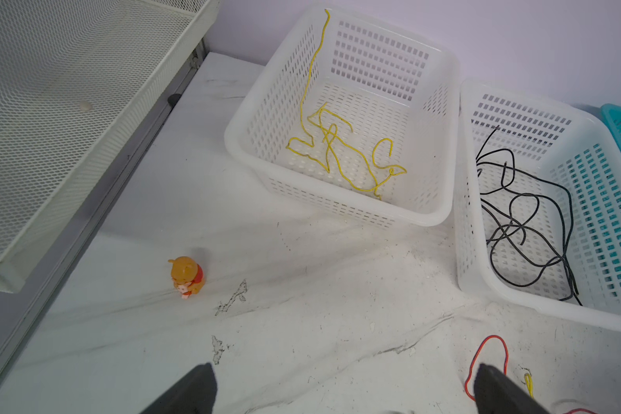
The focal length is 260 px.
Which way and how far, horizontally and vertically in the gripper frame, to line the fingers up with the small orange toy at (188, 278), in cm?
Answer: left: 16.6 cm; down: 8.0 cm
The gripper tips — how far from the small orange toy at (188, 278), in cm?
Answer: approx. 25.2 cm
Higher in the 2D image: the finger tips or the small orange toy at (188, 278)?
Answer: the small orange toy at (188, 278)
